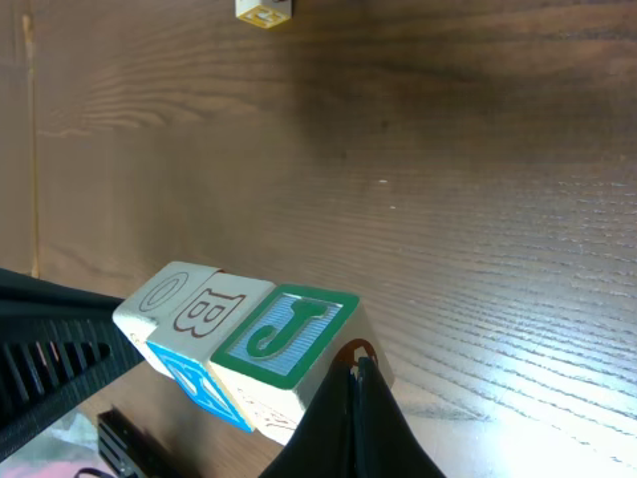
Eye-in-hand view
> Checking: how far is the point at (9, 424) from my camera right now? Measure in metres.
0.147 metres
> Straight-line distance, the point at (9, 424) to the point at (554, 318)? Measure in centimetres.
22.1 centimetres
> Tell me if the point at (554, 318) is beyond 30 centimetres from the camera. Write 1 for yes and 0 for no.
0
